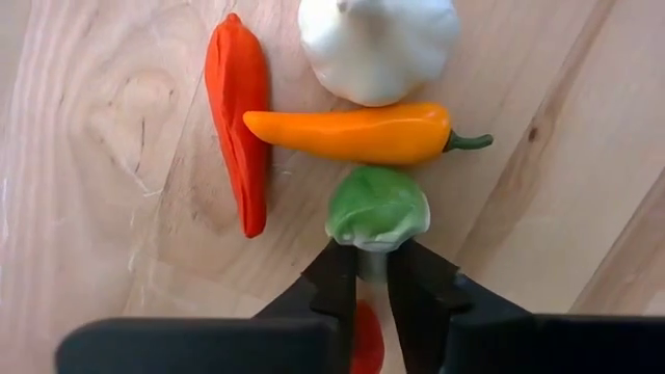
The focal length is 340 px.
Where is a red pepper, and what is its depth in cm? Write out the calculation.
Location: (236, 68)
Edges: (224, 20), (265, 214)
Size in pixels = √((265 − 224)² + (214 − 20)²) = 198 px
True size ≈ 5.1 cm
Depth = focal length × true size ÷ size in pixels = 340 × 5.1 ÷ 198 = 8.8 cm
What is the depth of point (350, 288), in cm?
7.1
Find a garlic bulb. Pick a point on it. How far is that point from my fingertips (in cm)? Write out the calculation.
Where the fingertips would meet: at (366, 249), depth ≈ 11.0 cm
Garlic bulb: at (377, 42), depth ≈ 6.7 cm
Forward = object depth − fingertip depth = 6.7 − 11.0 = -4.3 cm
Right of the fingertips ≈ -0.2 cm
Down from the fingertips ≈ -4.9 cm
Distance = √(forward² + right² + down²) = √((-4.3)² + (-0.2)² + (-4.9)²) = 6.5 cm
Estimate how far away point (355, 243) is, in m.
0.083
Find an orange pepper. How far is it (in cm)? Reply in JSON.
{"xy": [400, 134], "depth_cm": 8.4}
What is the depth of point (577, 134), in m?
0.098
